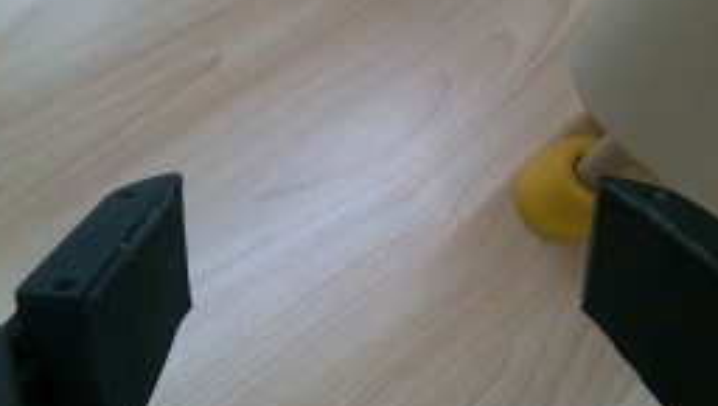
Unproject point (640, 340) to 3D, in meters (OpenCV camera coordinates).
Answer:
(0.040, 0.019, 0.089)

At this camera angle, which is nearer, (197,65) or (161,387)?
(161,387)

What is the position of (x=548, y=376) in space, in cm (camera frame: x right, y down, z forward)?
(6.4, 5.9, 21.1)

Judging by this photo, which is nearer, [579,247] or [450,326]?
[450,326]

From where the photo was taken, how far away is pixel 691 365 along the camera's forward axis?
0.258 ft

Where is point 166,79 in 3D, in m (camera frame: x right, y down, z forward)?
(-0.073, -0.047, 0.226)

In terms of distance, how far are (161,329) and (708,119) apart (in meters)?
0.130

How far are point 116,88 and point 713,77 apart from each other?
0.188 metres

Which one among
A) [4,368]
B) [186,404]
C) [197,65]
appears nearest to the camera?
[4,368]

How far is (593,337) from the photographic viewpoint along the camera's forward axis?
0.724 ft

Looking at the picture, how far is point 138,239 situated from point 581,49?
0.451ft

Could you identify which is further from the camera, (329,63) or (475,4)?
(475,4)

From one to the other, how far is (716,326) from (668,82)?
0.091 meters

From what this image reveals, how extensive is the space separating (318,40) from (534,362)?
0.149 m

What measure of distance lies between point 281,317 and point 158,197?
115mm

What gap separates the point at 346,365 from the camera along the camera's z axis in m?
0.197

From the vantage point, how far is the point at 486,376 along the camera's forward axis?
20.6 centimetres

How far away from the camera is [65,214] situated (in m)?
0.196

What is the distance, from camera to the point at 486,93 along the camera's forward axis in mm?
257

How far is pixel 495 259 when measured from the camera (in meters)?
0.225

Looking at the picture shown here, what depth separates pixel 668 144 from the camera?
15.5 cm

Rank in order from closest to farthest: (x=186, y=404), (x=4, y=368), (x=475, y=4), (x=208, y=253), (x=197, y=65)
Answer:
(x=4, y=368) → (x=186, y=404) → (x=208, y=253) → (x=197, y=65) → (x=475, y=4)

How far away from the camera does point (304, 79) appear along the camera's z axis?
24.0 centimetres
